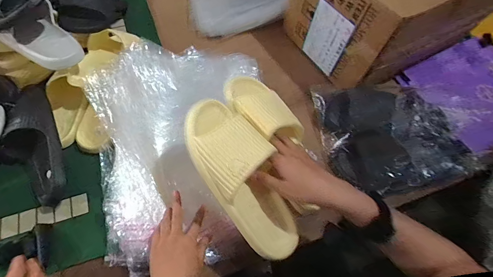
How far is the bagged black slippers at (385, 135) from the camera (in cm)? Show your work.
Endpoints: (327, 164), (479, 164)
Real span ≈ 33.6 cm
Span in the image = 479 − 327 = 152 px
Focal length ≈ 290 px
Distance from the camera = focal length × real span ÷ span in the image = 290 × 33.6 ÷ 152 = 64.1 cm
